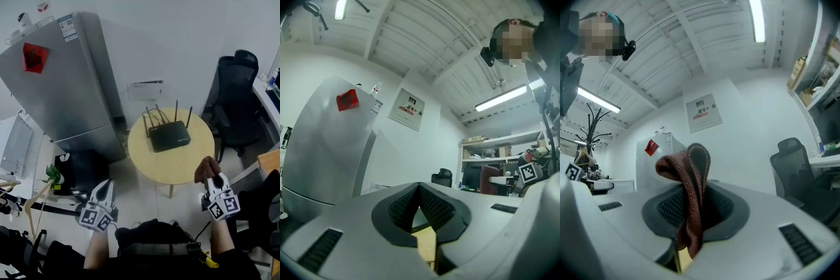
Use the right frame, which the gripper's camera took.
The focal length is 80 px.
Q: Camera distance of pixel 751,94 in cm? Round it.
A: 118 cm
Q: how far pixel 754,171 from pixel 645,173
Report lengths in cm. Round it.
A: 117 cm
Q: How far off is pixel 746,148 from whoever took this picture in cm? Round it.
A: 85 cm
